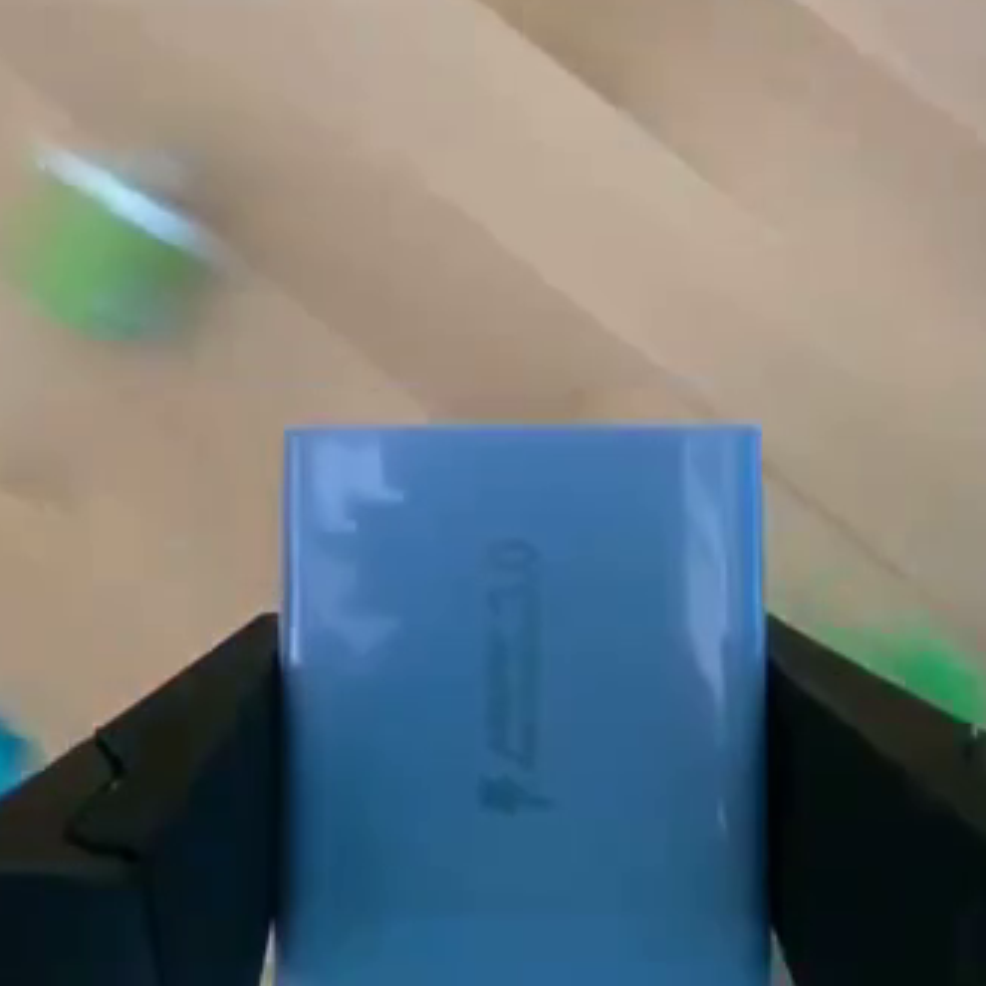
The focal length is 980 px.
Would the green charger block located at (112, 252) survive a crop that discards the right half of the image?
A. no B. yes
B
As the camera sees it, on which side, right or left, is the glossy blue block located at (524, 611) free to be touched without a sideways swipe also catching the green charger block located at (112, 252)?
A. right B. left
A
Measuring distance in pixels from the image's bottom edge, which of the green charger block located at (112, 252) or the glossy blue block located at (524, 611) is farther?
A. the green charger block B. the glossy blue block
A
